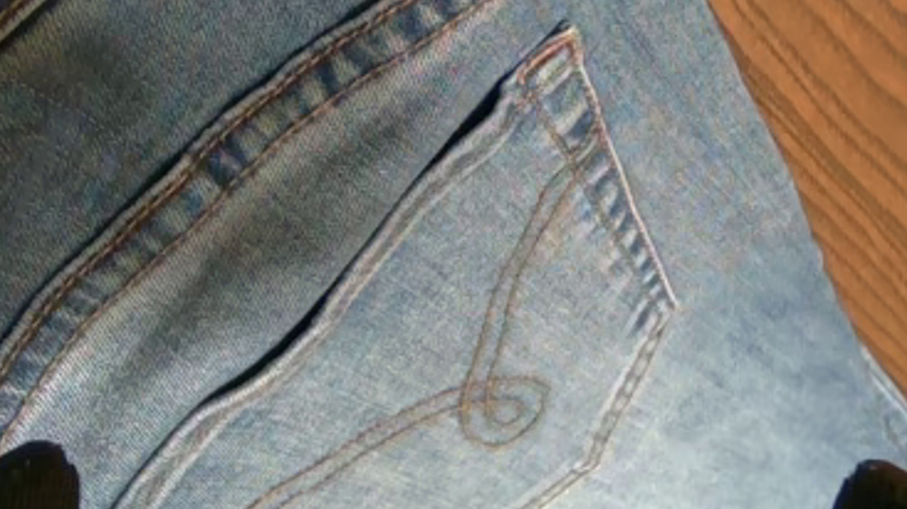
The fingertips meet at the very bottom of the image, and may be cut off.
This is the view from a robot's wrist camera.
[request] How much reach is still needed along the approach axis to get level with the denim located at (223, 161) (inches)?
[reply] 3.0 inches.
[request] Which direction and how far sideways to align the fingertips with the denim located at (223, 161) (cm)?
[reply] Left by 4.6 centimeters.
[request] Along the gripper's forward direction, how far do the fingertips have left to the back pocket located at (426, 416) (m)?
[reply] 0.093 meters.
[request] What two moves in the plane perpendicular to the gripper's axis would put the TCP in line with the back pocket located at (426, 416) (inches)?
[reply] Left by 0.3 inches, down by 2.7 inches.
